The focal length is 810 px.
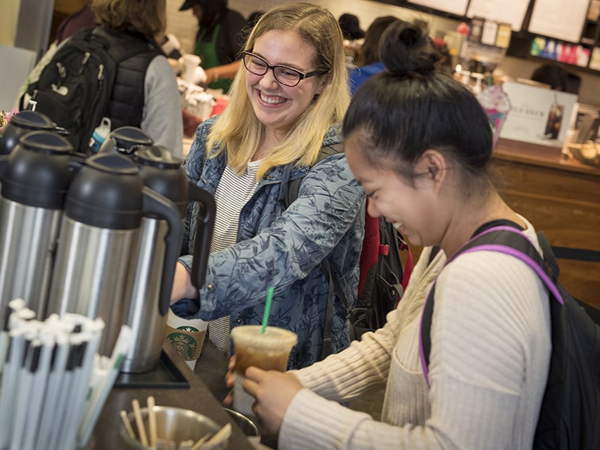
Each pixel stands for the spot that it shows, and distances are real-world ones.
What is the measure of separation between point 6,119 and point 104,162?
1.10 m

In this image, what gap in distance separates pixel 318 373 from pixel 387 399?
0.74 ft

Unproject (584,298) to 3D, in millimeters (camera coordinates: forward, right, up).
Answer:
(6076, 2151, -555)

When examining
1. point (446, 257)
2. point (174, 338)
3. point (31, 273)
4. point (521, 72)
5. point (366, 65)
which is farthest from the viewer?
point (521, 72)

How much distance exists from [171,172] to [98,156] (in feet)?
0.54

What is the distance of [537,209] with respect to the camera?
5686 millimetres

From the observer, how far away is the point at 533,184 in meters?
5.62

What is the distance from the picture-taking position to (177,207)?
1334 millimetres

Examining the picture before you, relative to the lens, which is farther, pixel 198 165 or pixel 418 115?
pixel 198 165

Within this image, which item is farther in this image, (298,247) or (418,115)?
(298,247)

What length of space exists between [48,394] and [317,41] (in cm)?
129

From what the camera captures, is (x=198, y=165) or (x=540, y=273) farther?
(x=198, y=165)

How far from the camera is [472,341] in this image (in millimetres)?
1232

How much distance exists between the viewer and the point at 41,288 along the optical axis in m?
1.25

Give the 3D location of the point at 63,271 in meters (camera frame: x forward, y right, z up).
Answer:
(1.19, -0.35, -0.07)

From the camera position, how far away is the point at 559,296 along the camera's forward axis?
1308mm

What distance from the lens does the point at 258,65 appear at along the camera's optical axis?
2.02m

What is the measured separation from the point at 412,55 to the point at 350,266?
0.73 meters

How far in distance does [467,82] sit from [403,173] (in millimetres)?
4478

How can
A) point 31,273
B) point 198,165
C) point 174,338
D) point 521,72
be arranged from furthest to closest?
point 521,72
point 198,165
point 174,338
point 31,273

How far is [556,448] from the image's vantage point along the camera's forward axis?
133 centimetres

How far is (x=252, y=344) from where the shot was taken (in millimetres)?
1408

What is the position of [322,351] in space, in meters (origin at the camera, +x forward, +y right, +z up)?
(2.01, 0.06, -0.31)
